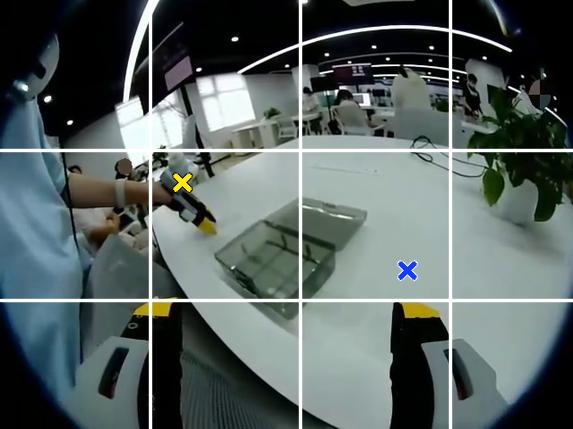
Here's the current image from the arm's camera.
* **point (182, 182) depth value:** 350 mm
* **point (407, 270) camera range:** 240 mm
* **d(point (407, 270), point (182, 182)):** 444 mm
